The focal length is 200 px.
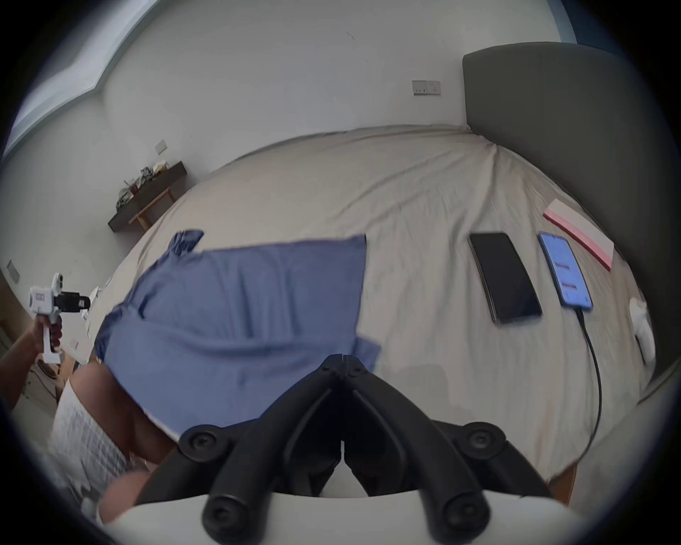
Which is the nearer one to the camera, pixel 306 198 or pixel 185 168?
pixel 306 198

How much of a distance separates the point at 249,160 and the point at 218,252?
102.1 centimetres

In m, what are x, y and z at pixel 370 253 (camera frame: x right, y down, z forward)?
(0.046, -0.029, 0.307)

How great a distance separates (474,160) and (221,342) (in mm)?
800

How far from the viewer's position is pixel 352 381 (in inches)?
2.95

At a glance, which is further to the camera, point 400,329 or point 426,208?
point 426,208

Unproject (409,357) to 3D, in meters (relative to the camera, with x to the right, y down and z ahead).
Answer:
(0.074, 0.090, 0.194)

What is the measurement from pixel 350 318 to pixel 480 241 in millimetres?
239

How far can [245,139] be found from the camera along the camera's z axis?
1.179m

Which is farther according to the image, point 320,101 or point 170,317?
point 320,101

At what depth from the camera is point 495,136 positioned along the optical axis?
2.043ft

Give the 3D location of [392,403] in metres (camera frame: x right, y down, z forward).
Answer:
(0.018, 0.046, 0.061)

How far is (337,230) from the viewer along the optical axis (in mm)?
366

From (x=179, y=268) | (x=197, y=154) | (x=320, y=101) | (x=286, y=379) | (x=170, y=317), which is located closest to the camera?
(x=286, y=379)

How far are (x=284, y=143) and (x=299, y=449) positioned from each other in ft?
5.000

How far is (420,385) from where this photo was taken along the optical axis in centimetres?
17.2

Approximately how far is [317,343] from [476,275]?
22.8cm

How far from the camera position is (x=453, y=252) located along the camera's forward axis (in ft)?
0.894

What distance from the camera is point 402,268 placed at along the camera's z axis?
275mm

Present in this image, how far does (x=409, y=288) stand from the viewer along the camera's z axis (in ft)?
0.823

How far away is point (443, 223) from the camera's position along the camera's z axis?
32.0 cm

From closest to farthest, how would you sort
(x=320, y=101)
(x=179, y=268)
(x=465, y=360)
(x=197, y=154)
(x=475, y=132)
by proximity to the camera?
(x=465, y=360) → (x=179, y=268) → (x=475, y=132) → (x=320, y=101) → (x=197, y=154)

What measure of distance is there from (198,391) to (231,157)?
1.665m
